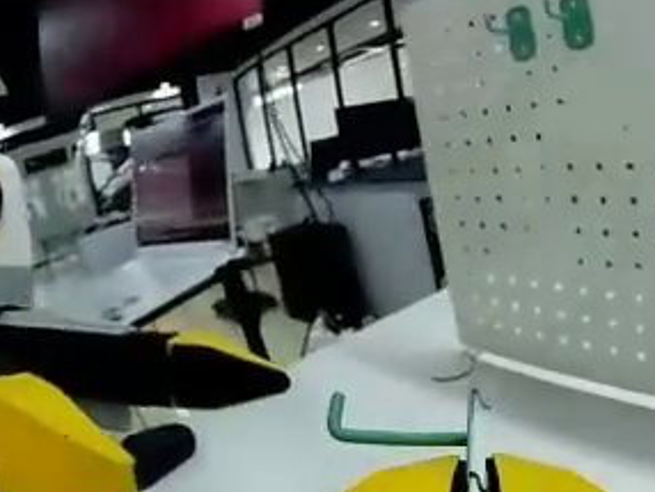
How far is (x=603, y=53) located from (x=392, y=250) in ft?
7.293

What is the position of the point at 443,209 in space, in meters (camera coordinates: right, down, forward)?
(0.114, -0.036, 0.470)

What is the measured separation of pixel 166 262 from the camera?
827 mm

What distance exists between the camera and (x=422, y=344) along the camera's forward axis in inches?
22.35

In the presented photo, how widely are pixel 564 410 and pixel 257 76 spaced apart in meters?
6.570

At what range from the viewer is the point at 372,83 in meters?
4.999

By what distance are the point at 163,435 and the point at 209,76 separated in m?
6.977

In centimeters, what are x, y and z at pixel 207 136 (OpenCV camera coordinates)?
(-20.2, -17.2, 76.0)

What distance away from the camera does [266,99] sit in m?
6.292

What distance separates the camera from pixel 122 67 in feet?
2.264

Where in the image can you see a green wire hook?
(399, 438)

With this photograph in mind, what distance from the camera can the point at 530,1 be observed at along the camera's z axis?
1.022 ft

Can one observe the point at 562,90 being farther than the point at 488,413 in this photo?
No

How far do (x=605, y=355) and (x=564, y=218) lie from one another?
0.125 metres

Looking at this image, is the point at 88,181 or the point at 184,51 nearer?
the point at 184,51

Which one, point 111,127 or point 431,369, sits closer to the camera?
point 431,369

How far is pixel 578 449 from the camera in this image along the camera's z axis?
0.310 meters

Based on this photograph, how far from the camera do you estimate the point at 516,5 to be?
324mm
